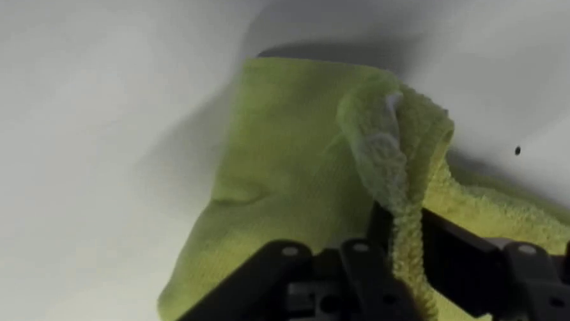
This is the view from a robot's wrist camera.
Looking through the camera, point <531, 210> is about 222 mm away.
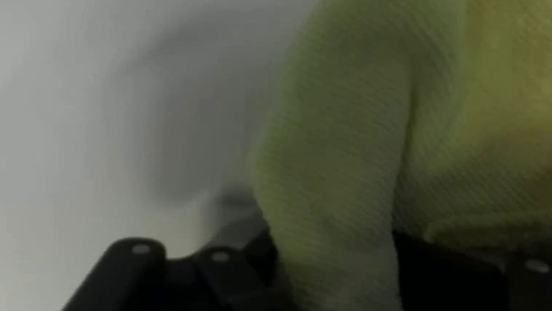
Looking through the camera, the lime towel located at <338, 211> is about 132 mm away.
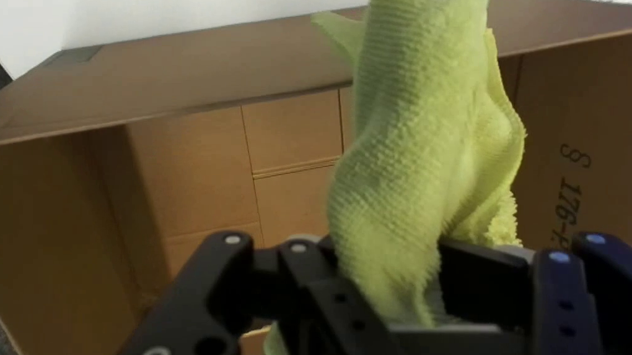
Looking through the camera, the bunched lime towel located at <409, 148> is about 129 mm away.
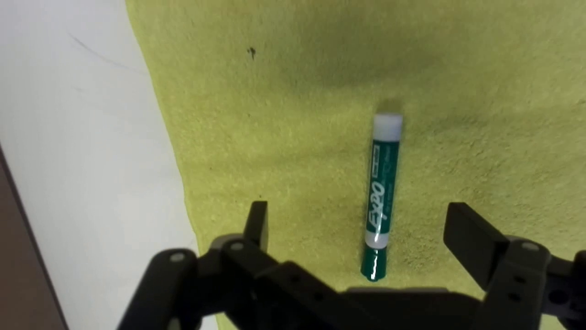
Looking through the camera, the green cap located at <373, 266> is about 254 mm away.
